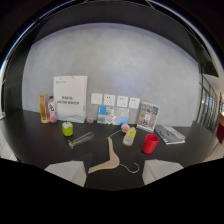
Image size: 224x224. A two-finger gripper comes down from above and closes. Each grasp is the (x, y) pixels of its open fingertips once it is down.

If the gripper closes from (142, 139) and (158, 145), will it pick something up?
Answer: Yes

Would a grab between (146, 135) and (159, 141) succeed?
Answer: No

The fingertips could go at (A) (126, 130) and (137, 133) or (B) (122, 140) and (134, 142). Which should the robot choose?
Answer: B

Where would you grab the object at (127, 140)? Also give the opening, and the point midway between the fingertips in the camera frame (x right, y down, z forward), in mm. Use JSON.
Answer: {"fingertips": [[124, 135], [135, 138]], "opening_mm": 72, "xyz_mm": [109, 147, 509]}

